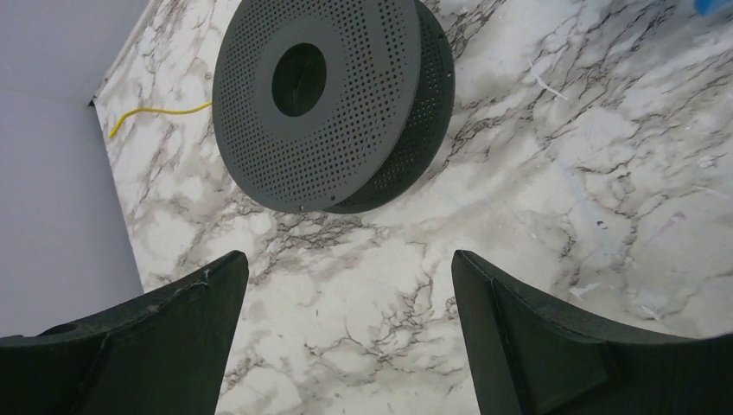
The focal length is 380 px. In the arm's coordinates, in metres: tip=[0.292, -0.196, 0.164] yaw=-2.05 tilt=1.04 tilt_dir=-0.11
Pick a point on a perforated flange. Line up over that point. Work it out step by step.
Perforated flange: pixel (319, 73)
Going straight down, the gripper lands at: (464, 248)
Error right in the picture ≈ -0.095 m
Error up in the picture ≈ 0.135 m
Picture right, in the arm's axes = (cos(yaw), sin(yaw)) = (cos(-2.05), sin(-2.05)) = (-0.461, -0.887)
Picture up, in the arm's axes = (-sin(yaw), cos(yaw)) = (0.887, -0.461)
Move = error right × picture right + error up × picture up = -0.095 × (-0.461, -0.887) + 0.135 × (0.887, -0.461) = (0.164, 0.022) m
Goal = tip + move = (0.292, -0.196) + (0.164, 0.022) = (0.456, -0.174) m
Length of the move = √(0.164² + 0.022²) = 0.165 m
Lined up already (within 0.02 m)? 0.165 ≥ 0.02, so no
